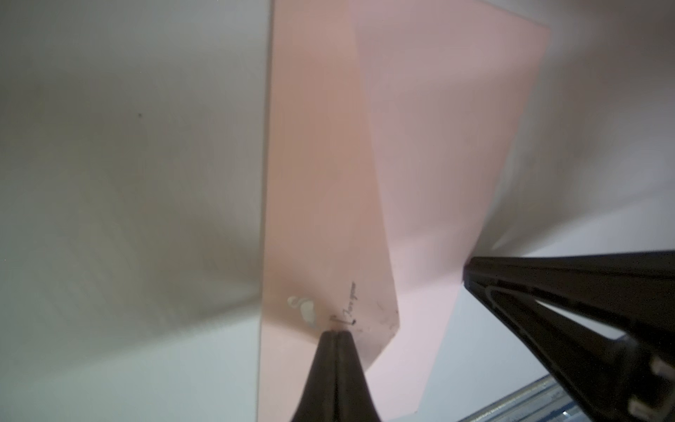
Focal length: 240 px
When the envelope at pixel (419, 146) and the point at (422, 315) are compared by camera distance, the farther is the point at (422, 315).
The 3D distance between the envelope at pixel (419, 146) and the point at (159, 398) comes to 15.5 cm.
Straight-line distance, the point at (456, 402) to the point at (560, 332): 12.1 cm.
